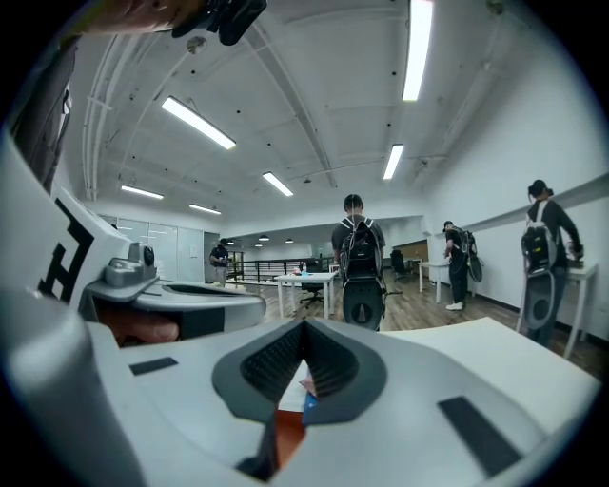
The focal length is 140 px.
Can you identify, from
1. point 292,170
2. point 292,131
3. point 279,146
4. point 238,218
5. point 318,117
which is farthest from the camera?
point 238,218

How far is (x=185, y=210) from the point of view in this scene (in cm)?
429.1

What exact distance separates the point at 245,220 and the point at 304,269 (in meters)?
3.900

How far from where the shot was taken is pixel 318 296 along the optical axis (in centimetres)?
315.8

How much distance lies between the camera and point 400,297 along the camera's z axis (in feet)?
9.160

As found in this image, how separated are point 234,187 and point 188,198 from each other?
202.1cm

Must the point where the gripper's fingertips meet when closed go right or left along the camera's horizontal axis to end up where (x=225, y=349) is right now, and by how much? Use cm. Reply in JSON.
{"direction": "left", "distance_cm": 3.1}

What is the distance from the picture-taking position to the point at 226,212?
5548 millimetres

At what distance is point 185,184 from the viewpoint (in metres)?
3.527

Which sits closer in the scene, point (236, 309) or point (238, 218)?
point (236, 309)

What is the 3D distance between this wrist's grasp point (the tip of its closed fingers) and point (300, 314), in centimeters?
264.5

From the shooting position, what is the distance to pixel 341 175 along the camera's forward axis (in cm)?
383.1

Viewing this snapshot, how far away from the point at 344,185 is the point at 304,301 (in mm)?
3616

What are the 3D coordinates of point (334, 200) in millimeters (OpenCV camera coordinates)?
(901, -1489, 4422)

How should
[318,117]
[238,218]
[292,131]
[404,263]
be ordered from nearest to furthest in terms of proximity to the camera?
[318,117] → [292,131] → [404,263] → [238,218]

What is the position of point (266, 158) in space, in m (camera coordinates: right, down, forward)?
(-0.958, -2.157, 3.115)

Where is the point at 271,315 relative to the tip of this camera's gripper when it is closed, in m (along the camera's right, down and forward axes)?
(-0.628, 1.207, 2.351)

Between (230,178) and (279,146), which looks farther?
(230,178)

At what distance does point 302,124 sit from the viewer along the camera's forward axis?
2069mm

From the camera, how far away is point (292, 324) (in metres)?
0.096

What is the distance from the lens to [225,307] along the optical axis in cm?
9.2

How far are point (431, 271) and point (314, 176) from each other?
4.457 metres

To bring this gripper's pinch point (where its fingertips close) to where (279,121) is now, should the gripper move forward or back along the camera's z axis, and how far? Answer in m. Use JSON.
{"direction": "forward", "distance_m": 1.993}

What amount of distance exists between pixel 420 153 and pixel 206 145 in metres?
4.783

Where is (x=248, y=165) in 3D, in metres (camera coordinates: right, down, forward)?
(-1.499, -2.114, 3.320)

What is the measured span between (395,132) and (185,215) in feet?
21.880
